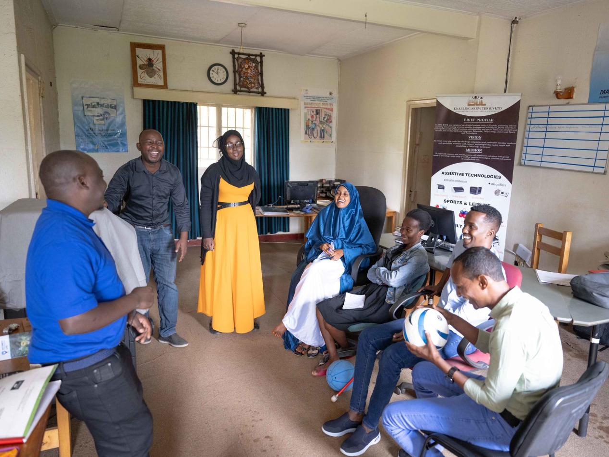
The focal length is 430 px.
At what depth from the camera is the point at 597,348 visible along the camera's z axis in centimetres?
222

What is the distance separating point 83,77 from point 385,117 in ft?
12.6

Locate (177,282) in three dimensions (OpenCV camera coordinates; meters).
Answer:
(-1.39, 0.59, 4.77)

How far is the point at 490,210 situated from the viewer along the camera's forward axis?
2.29 meters

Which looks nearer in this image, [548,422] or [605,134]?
[548,422]

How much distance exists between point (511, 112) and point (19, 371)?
13.4 ft

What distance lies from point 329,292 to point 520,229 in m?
2.35

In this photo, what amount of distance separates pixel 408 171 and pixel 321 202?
1.23m

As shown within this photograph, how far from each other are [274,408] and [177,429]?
553mm

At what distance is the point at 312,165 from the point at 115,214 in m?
4.18

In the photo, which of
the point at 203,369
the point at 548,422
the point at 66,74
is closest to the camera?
the point at 548,422

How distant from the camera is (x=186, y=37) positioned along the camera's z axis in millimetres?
5607

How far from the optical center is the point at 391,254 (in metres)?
2.88

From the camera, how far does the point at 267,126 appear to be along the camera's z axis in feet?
21.0

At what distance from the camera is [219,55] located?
598cm

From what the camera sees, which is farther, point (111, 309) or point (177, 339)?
point (177, 339)

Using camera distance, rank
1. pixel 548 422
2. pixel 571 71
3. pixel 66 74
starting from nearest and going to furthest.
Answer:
pixel 548 422
pixel 571 71
pixel 66 74

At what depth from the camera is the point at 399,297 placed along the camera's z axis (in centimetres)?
269

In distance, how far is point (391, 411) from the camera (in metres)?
1.75

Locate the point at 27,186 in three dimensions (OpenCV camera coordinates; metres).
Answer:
(-1.85, -0.28, 2.94)

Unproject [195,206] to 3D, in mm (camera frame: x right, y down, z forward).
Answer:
(-1555, -309, 6175)

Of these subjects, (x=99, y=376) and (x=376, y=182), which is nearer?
(x=99, y=376)

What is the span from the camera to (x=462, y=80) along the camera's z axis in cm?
444
